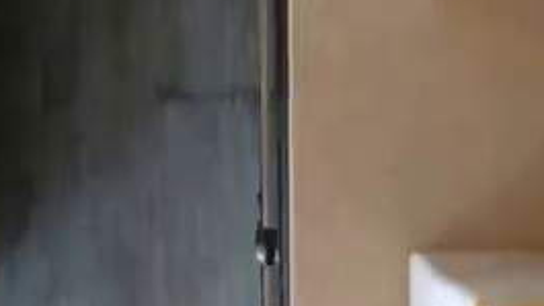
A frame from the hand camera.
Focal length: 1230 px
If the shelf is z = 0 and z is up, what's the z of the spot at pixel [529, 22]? 0.0 cm
